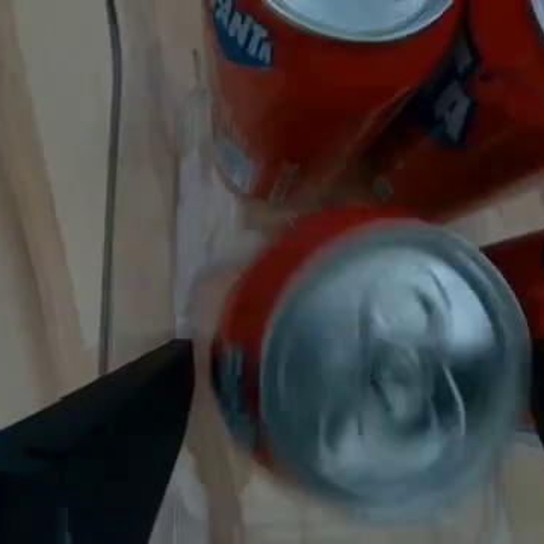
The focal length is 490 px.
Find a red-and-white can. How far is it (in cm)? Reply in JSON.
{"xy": [374, 340], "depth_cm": 8.7}
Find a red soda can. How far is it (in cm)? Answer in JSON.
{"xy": [319, 61], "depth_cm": 10.5}
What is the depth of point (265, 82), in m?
0.116
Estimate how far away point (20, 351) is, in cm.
19.9
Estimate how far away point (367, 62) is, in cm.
10.5
